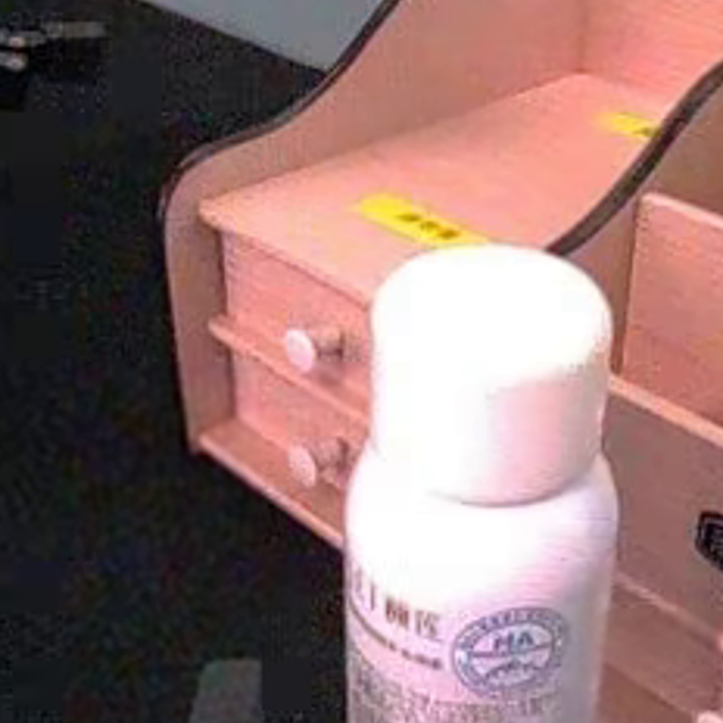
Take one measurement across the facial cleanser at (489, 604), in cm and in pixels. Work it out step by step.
Physical span ≈ 4.2 cm
Opposite edges: (344, 604), (609, 604)
Span in pixels = 609 - 344 = 265 px
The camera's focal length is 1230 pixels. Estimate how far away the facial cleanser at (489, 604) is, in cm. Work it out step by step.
Depth = focal length * physical span / span in pixels = 1230 * 4.2 / 265 = 19.5 cm
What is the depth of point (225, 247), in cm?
35.3
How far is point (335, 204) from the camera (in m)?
0.350
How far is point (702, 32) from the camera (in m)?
0.412
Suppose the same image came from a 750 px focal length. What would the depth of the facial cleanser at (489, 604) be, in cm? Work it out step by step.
Depth = focal length * physical span / span in pixels = 750 * 4.2 / 265 = 11.9 cm
